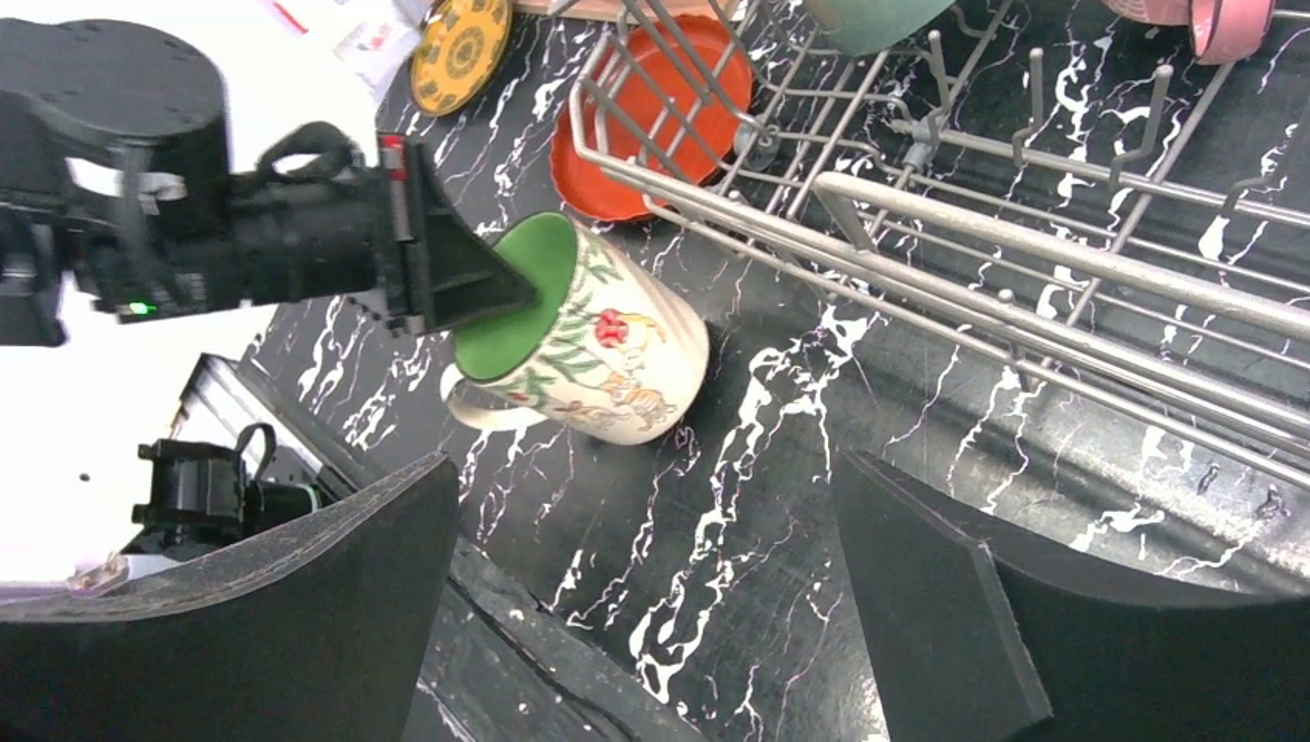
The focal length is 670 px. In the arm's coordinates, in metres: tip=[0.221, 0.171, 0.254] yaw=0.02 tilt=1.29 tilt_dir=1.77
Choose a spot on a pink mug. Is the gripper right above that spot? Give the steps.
Pink mug: pixel (1225, 37)
Going straight down, the gripper lands at: (889, 559)
Error right in the picture: about 0.170 m
Error up in the picture: about 0.178 m
Picture right, in the arm's axes = (cos(yaw), sin(yaw)) = (cos(0.02), sin(0.02)) = (1.000, 0.020)
Picture up, in the arm's axes = (-sin(yaw), cos(yaw)) = (-0.020, 1.000)
Move = error right * picture right + error up * picture up = 0.170 * (1.000, 0.020) + 0.178 * (-0.020, 1.000) = (0.166, 0.181) m
New position = tip + move = (0.221, 0.171) + (0.166, 0.181) = (0.387, 0.352) m
Length of the move = sqrt(0.166^2 + 0.181^2) = 0.246 m
Lined up (within 0.02 m)? 0.246 >= 0.02, so no
